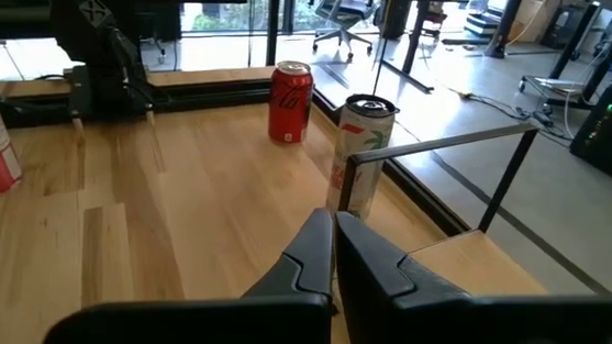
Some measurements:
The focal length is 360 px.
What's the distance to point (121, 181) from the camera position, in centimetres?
about 46.8 cm

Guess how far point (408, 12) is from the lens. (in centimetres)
about 340.1 cm

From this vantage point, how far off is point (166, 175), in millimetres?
about 489 mm

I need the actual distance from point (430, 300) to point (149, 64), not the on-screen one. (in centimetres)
about 316.6 cm

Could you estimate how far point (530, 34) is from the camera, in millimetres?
about 4759 mm

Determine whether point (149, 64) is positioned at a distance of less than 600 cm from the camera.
yes

